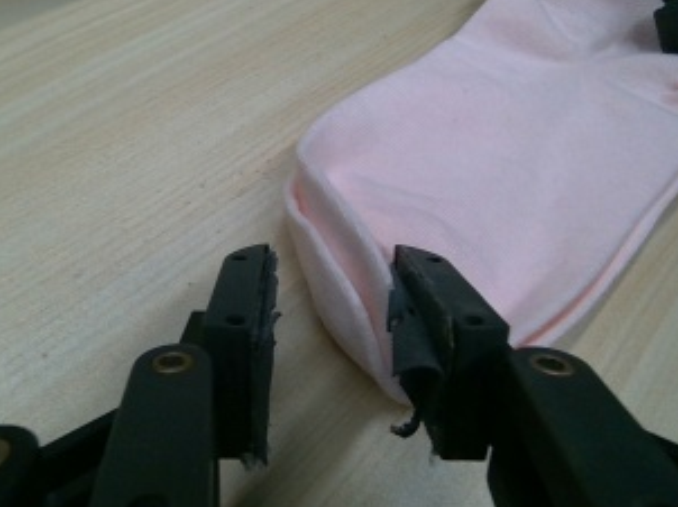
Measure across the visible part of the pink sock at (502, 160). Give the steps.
Physical span ~ 8.4 cm
Edge pixels: (409, 68), (616, 274)
Span in the image = sqrt((616 - 409)**2 + (274 - 68)**2) = 292 px
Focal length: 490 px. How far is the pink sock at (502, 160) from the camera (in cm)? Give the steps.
Depth = focal length * physical span / span in the image = 490 * 8.4 / 292 = 14.1 cm
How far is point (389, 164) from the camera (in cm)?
12.5
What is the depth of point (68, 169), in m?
0.12
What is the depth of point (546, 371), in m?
0.07
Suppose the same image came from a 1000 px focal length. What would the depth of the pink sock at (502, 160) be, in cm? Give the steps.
Depth = focal length * physical span / span in the image = 1000 * 8.4 / 292 = 28.8 cm
